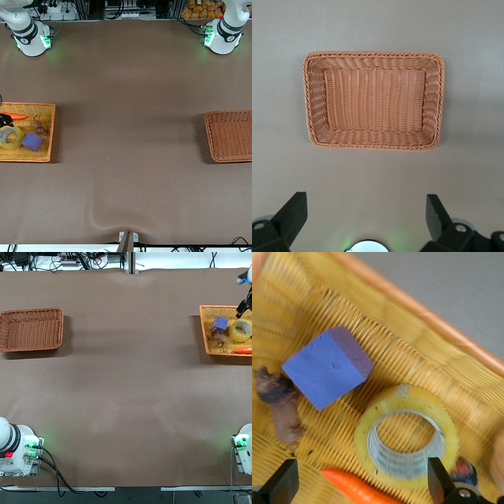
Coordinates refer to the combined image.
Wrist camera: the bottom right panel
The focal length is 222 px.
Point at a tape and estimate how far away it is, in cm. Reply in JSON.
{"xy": [414, 398], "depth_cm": 21.9}
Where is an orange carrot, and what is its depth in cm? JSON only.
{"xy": [366, 496], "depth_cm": 28.6}
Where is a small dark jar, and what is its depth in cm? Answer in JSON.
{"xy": [466, 473], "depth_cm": 24.7}
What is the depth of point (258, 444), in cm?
29.3
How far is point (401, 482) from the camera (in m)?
0.245
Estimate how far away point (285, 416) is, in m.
0.243
